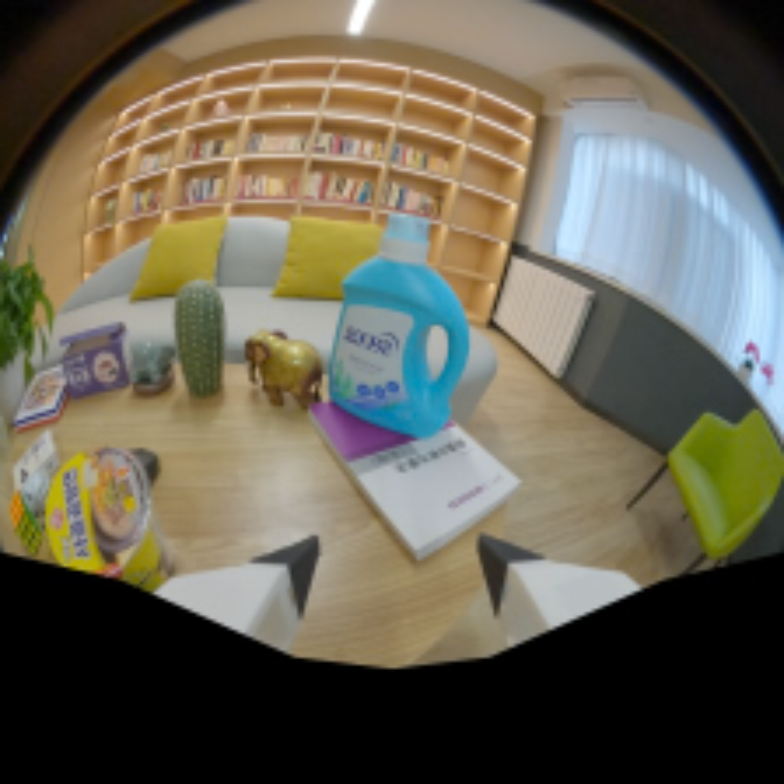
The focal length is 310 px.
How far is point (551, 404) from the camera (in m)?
1.669
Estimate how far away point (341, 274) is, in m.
1.094
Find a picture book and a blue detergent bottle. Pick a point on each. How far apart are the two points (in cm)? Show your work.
Picture book: pixel (432, 491), depth ≈ 34.7 cm
Blue detergent bottle: pixel (379, 372), depth ≈ 38.9 cm
Offset in the image plane ≈ 15.6 cm
Depth offset = 38.9 − 34.7 = 4.2 cm
Straight-line distance = √(offset in the image plane² + depth offset²) = √(15.6² + 4.2²) = 16.2 cm
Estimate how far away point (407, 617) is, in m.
0.224
